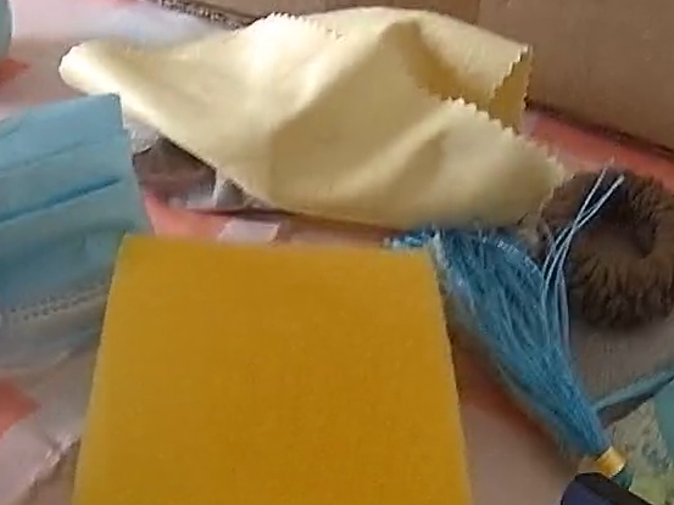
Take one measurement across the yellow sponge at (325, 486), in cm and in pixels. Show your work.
Actual size ≈ 6.8 cm
Edges: (77, 472), (468, 494)
Size in pixels = sqrt((468 - 77)^2 + (494 - 472)^2) = 392 px
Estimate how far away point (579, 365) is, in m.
0.202
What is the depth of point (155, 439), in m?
0.158
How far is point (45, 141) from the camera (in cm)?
19.1
